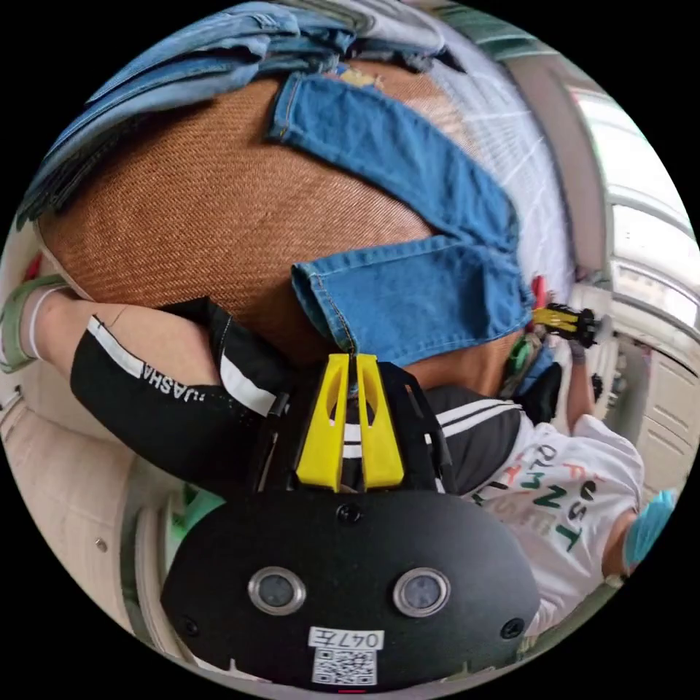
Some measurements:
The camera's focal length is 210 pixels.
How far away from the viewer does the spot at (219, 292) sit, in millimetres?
The spot at (219, 292) sits 350 millimetres from the camera.
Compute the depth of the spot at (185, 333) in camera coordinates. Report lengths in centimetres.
From the lens, the spot at (185, 333) is about 28.0 centimetres away.
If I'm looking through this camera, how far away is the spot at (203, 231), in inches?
In this image, the depth of the spot at (203, 231) is roughly 11.3 inches.
